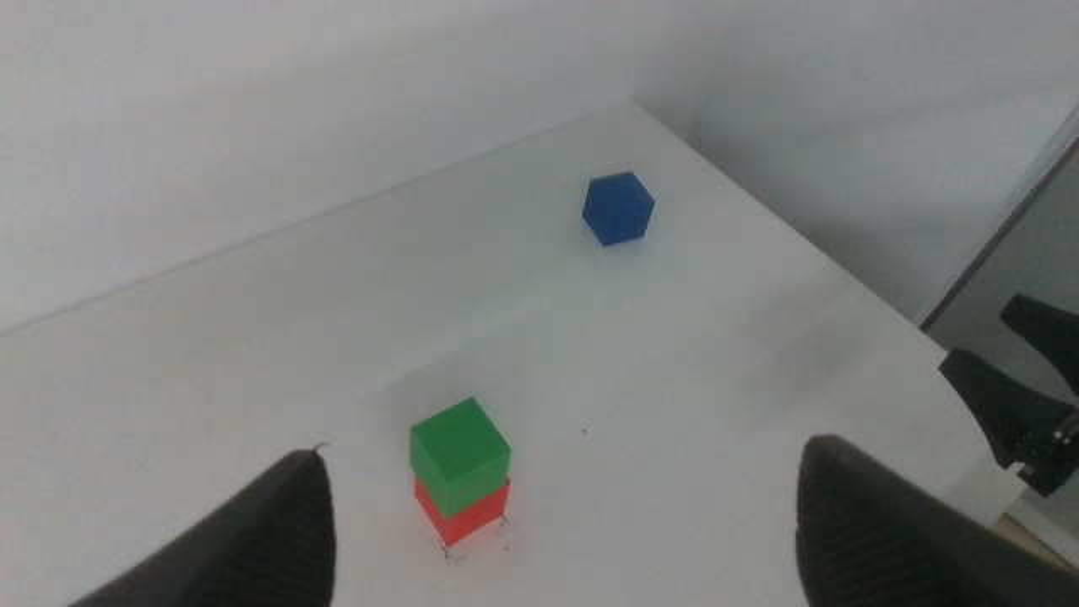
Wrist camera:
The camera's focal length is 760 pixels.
Operator: Which way, closer to the camera or farther from it, must the blue cube at pixel column 619, row 203 be carried to arrive at the green cube at pixel column 459, row 449? Return JSON.
Robot: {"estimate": "closer"}
Operator: Is the blue cube at pixel column 619, row 203 more than 6cm wide from edge to edge? Return JSON.
Robot: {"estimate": true}
Operator: Is the width of the green cube at pixel column 459, row 449 small enough for fingers that open to 16cm? Return JSON.
Robot: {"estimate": true}
